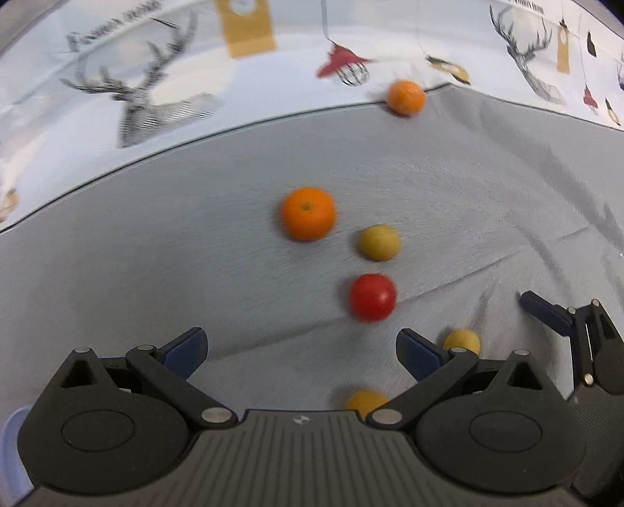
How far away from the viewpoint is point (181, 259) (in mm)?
203

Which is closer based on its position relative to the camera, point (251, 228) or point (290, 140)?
point (251, 228)

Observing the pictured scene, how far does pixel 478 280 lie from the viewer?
0.629 ft

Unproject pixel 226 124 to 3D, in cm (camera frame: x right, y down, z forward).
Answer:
(-7.6, -13.4, 25.6)

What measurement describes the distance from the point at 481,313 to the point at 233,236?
0.628ft

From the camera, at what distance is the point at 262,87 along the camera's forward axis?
0.28 metres

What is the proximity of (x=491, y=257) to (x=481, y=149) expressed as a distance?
0.399 ft

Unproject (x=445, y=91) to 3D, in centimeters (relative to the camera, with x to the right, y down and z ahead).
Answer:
(15.8, -19.0, 25.6)

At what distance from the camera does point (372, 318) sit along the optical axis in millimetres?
178

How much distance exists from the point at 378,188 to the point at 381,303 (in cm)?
9.9

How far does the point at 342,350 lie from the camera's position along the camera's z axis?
0.585ft

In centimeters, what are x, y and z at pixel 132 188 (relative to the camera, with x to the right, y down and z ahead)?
(-16.0, -6.7, 22.9)

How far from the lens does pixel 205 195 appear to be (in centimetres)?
22.4

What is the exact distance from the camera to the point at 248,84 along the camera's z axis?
27.7 centimetres

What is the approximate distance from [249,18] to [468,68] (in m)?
0.29

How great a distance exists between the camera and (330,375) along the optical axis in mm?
172

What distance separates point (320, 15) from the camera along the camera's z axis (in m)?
0.27

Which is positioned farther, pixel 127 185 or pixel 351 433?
pixel 127 185

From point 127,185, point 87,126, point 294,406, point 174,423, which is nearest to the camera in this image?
point 174,423

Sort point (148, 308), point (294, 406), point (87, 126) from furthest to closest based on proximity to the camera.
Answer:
point (87, 126), point (148, 308), point (294, 406)

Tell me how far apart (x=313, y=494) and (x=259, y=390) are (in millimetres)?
140

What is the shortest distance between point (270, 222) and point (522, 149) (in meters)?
0.29

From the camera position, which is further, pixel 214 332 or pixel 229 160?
pixel 229 160
